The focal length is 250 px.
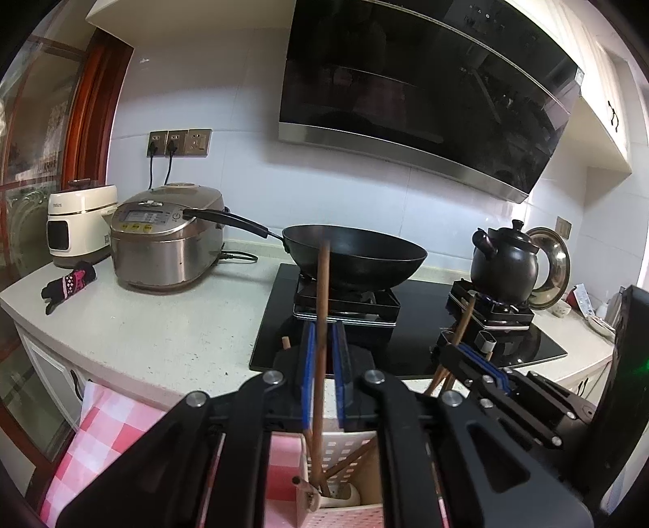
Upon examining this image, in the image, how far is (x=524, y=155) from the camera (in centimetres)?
56.0

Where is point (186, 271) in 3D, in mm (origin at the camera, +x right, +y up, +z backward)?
(-289, -10, -475)

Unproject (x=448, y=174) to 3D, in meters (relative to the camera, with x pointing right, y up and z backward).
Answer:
(0.399, 0.297, -0.693)

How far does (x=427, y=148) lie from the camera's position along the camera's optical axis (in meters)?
0.610

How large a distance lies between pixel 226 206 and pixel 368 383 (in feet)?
2.401

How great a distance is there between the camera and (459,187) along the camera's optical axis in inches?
30.53

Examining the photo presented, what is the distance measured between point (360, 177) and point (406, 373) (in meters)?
0.601

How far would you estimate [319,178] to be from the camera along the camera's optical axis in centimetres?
74.7

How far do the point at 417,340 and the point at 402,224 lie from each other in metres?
0.467

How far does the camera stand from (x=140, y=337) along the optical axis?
12.71 inches

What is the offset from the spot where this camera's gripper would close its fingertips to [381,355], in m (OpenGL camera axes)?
(0.098, -0.115, -0.267)

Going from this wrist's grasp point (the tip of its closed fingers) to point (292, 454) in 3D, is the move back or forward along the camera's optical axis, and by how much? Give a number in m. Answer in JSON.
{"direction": "forward", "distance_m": 0.156}

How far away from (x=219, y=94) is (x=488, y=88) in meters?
0.815

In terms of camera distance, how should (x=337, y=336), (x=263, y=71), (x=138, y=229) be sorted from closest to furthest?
(x=337, y=336) → (x=138, y=229) → (x=263, y=71)

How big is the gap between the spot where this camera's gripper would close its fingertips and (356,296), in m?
0.367

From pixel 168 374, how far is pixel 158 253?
24.9 cm

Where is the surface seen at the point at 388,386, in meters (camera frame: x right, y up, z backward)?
(0.021, -0.039, -0.074)

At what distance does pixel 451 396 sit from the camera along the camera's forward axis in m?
0.066

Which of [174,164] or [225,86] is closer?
[225,86]

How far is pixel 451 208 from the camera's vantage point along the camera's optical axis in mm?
802

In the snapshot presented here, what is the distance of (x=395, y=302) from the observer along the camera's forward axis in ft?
1.580

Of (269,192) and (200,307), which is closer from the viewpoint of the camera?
(200,307)

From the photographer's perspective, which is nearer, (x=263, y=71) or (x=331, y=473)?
(x=331, y=473)

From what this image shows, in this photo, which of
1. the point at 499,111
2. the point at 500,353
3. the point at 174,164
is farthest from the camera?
the point at 174,164

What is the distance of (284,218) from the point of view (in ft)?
2.563

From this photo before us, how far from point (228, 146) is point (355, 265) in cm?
59.0

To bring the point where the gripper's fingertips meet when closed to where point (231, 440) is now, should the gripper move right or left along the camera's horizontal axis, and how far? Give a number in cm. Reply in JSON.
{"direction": "left", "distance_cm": 2.3}
